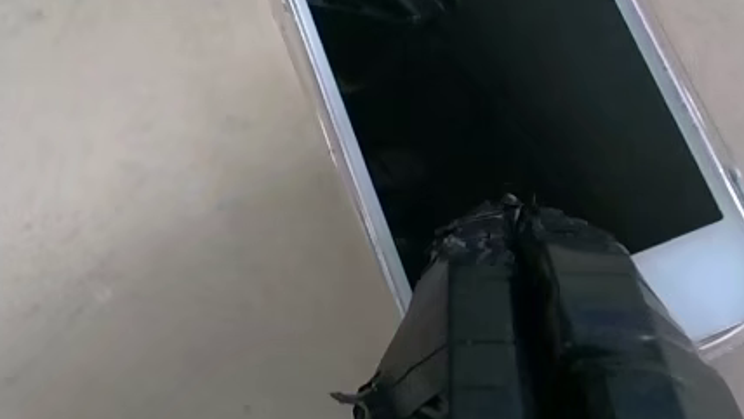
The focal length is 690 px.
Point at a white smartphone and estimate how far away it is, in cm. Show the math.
Location: (515, 73)
Edges: (338, 165), (653, 26)
Size in the image = √((653 - 338)² + (165 - 26)²) = 344 px
Real size ≈ 6.0 cm
Distance from the camera = focal length · real size / size in the image = 690 · 6.0 / 344 = 12.0 cm
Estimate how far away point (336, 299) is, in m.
0.11
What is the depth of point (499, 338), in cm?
6.4
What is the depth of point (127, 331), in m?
0.11
